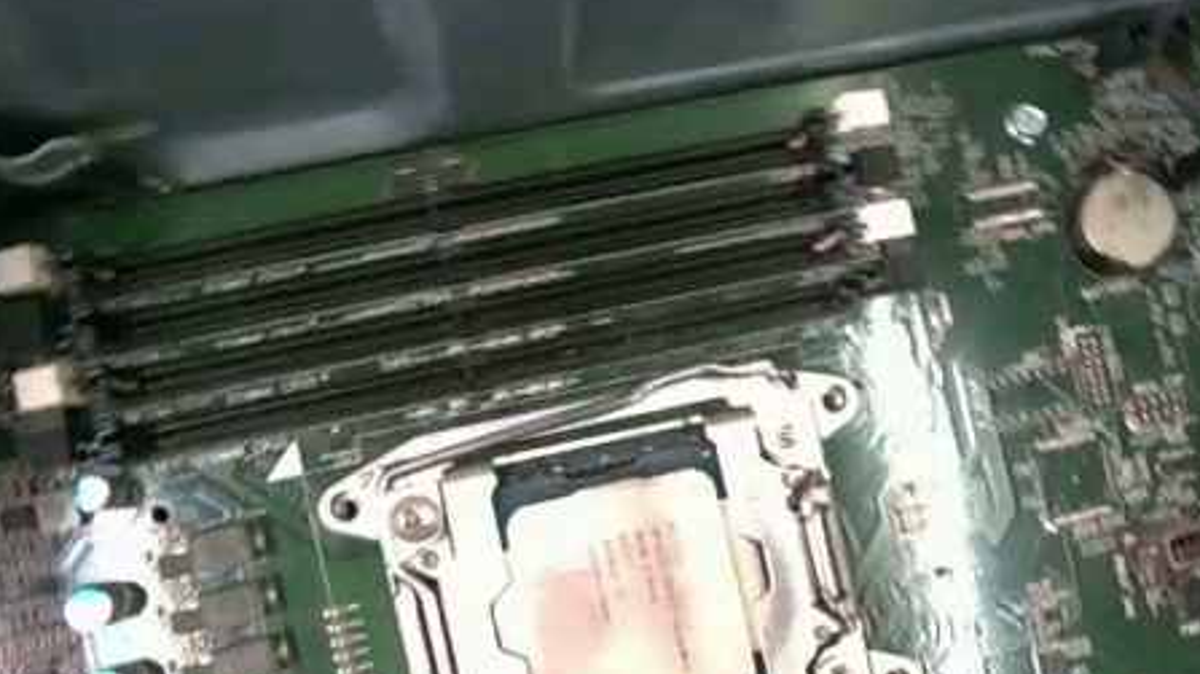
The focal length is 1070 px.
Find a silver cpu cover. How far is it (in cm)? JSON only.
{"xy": [624, 589], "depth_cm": 19.3}
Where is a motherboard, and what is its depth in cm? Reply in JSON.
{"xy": [355, 554], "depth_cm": 19.5}
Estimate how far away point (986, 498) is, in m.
0.211
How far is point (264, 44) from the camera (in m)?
0.156
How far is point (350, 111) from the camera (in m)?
0.186
